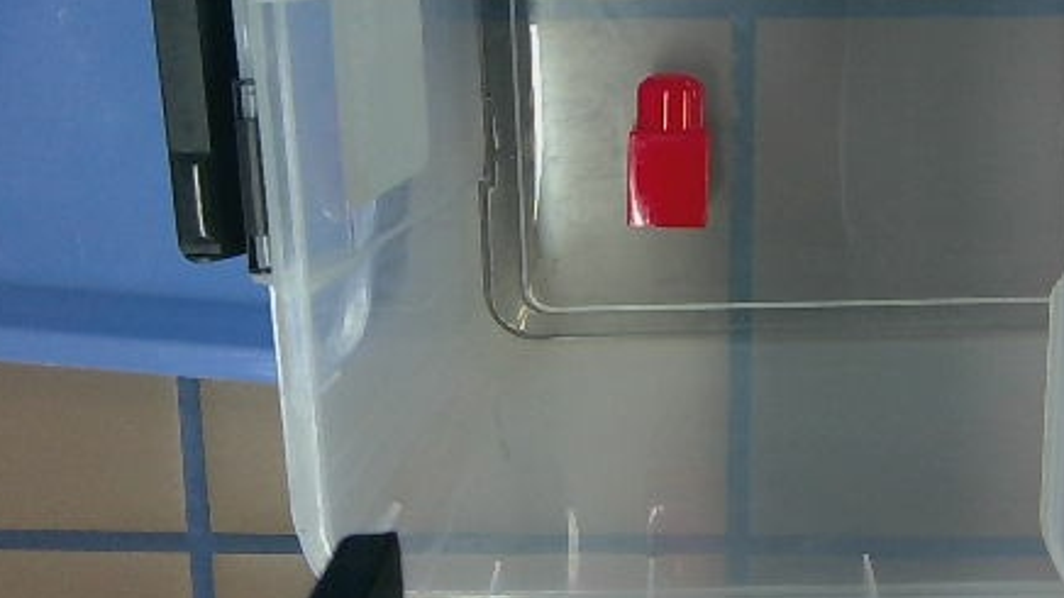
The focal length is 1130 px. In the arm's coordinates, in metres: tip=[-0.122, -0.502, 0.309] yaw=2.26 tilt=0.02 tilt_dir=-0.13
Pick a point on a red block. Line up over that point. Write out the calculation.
Red block: pixel (672, 142)
Going straight down, the gripper lands at: (702, 203)
Error right in the image: about -0.012 m
Error up in the image: about 0.024 m
Image right, in the arm's axes = (cos(yaw), sin(yaw)) = (cos(2.26), sin(2.26)) = (-0.636, 0.772)
Image up, in the arm's axes = (-sin(yaw), cos(yaw)) = (-0.772, -0.636)
Move = error right * image right + error up * image up = -0.012 * (-0.636, 0.772) + 0.024 * (-0.772, -0.636) = (-0.011, -0.025) m
New position = tip + move = (-0.122, -0.502) + (-0.011, -0.025) = (-0.133, -0.527) m
Distance to move = sqrt((-0.011)^2 + (-0.025)^2) = 0.027 m
Already lined up (within 0.02 m)? 0.027 >= 0.02, so no
